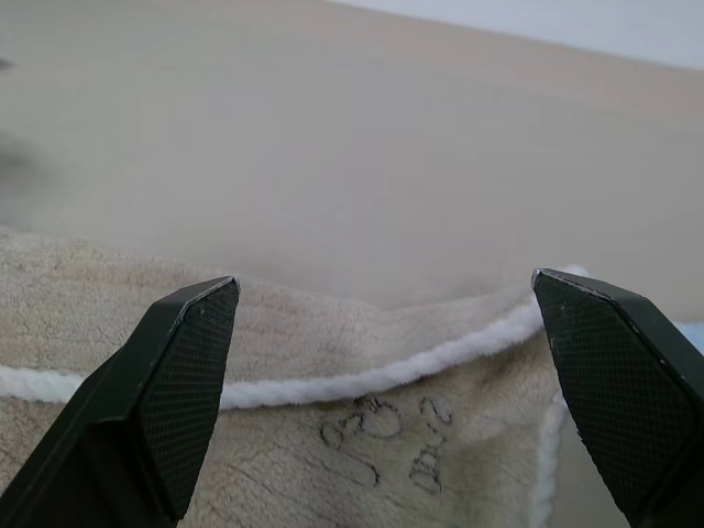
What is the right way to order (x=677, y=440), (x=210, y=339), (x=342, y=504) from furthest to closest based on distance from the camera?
(x=342, y=504) → (x=210, y=339) → (x=677, y=440)

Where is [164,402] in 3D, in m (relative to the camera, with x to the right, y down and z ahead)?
(-0.027, 0.021, 0.065)

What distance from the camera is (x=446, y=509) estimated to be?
122 mm

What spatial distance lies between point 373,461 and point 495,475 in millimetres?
37

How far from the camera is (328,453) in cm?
13.0

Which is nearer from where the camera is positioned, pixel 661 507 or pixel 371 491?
pixel 661 507

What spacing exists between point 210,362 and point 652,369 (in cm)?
7.5

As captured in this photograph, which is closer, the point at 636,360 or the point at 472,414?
the point at 636,360

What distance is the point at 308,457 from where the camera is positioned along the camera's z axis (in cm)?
12.9

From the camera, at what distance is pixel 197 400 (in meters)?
0.077

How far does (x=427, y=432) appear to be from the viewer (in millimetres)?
136

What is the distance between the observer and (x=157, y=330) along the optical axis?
0.231 feet

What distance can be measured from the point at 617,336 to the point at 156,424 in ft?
0.244

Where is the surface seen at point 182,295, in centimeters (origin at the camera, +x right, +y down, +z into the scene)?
(-3.2, 0.6, 8.5)

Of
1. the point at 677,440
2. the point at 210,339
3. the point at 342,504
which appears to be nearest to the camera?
the point at 677,440

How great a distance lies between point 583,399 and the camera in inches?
3.23

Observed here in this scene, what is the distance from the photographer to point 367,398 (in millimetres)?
141

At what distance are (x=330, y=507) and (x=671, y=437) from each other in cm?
9.0

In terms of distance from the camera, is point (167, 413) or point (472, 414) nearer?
point (167, 413)

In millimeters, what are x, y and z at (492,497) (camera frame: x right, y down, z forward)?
(42, 68, 125)

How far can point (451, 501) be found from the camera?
123mm

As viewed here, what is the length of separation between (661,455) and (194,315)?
0.076 meters
